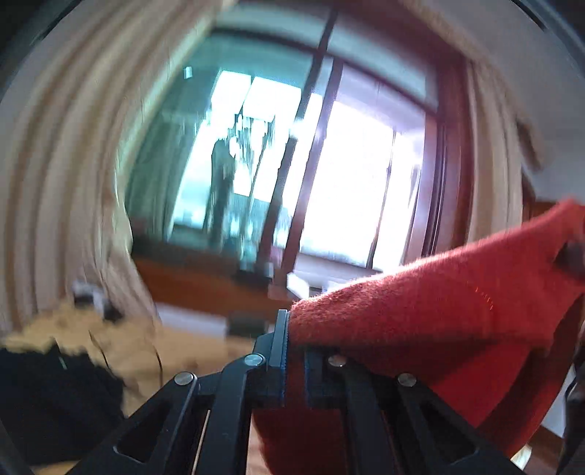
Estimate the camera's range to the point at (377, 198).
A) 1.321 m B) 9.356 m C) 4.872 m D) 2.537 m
D)
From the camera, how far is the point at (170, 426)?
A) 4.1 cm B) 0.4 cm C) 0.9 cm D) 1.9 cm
A)
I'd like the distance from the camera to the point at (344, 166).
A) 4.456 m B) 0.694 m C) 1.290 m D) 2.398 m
D)
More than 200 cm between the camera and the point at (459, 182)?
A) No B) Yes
A)
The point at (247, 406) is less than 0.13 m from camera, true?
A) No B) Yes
B)
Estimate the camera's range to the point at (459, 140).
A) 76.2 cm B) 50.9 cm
A)
